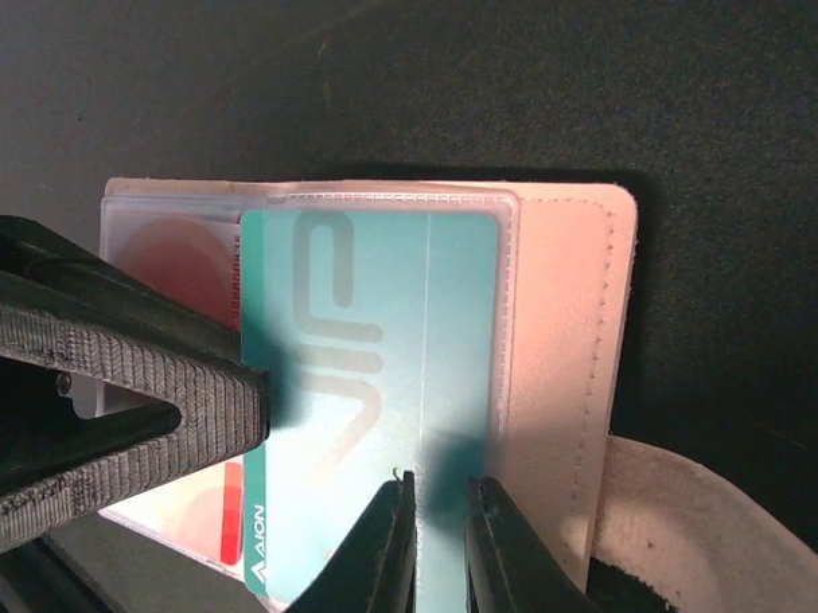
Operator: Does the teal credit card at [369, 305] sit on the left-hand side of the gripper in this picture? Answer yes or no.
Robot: yes
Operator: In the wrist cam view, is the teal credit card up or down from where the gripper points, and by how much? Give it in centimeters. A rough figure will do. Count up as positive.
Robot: +3
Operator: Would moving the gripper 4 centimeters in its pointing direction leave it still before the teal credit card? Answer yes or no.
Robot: no
